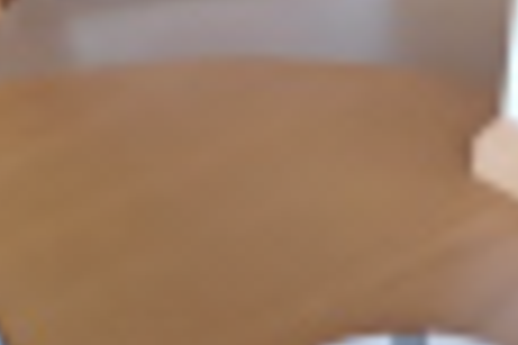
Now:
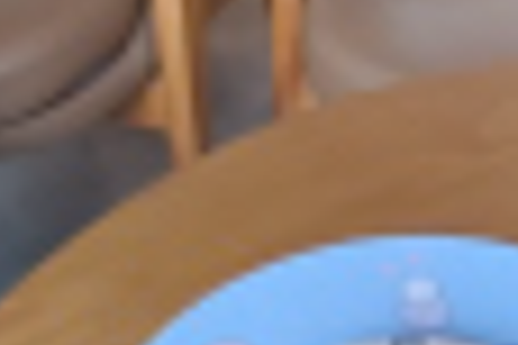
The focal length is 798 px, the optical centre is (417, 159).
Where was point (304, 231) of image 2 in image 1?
out of view
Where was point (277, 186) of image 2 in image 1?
out of view
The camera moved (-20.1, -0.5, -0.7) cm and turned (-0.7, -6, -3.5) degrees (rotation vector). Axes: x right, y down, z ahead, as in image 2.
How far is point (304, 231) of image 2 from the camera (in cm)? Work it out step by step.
Match in image 1: out of view, so can't triangulate
Depth ≈ 28.3 cm
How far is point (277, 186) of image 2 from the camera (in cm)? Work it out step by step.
Match in image 1: out of view, so can't triangulate
Depth ≈ 30.2 cm
